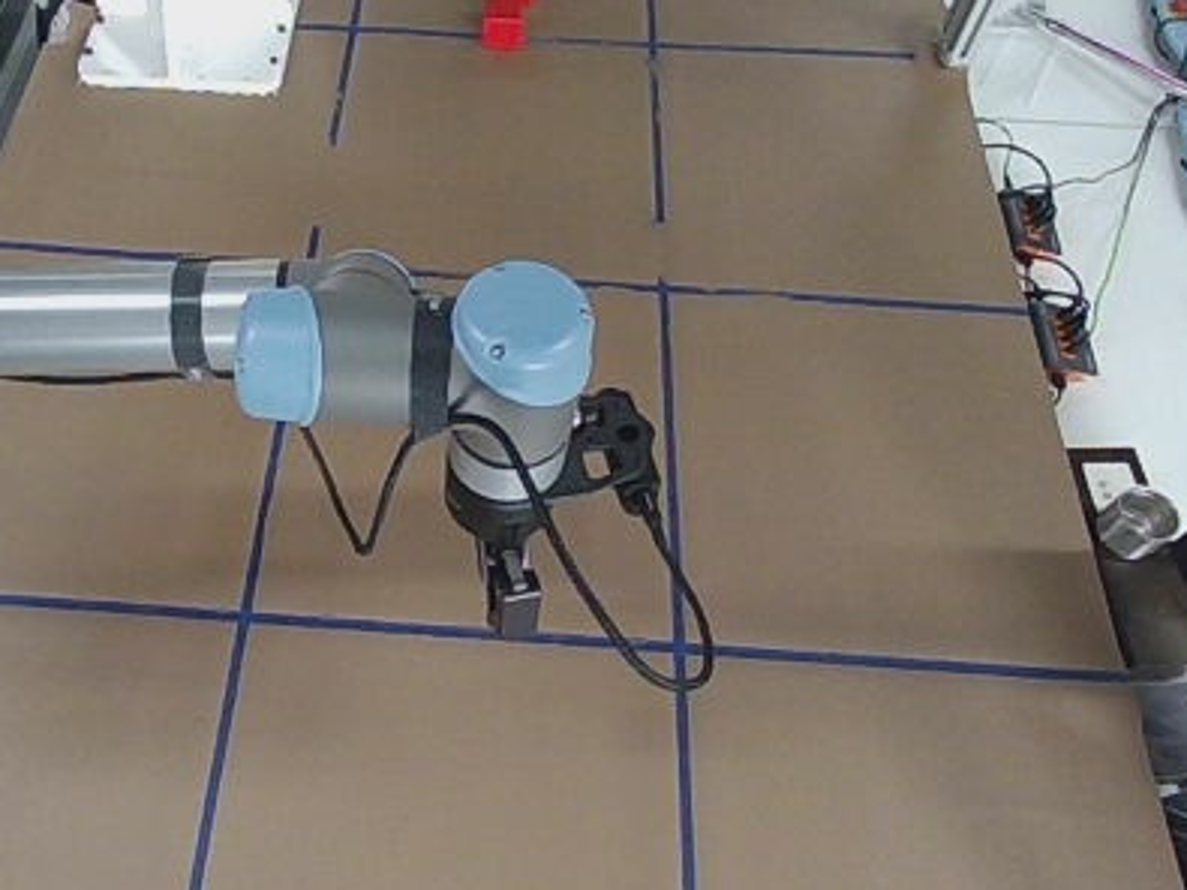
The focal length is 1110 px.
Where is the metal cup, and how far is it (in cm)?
(1131, 527), 108.4 cm
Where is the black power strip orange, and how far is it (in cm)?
(1029, 214), 138.5 cm
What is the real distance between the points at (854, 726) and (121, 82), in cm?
110.5
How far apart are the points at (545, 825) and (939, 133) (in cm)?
94.5
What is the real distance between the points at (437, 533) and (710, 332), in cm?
37.8
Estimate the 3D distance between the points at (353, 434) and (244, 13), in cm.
60.8
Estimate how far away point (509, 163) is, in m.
1.34
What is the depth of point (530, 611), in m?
0.74
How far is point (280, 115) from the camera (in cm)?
139.0
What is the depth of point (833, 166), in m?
1.35
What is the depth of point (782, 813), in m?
0.93
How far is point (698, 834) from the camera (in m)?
0.92
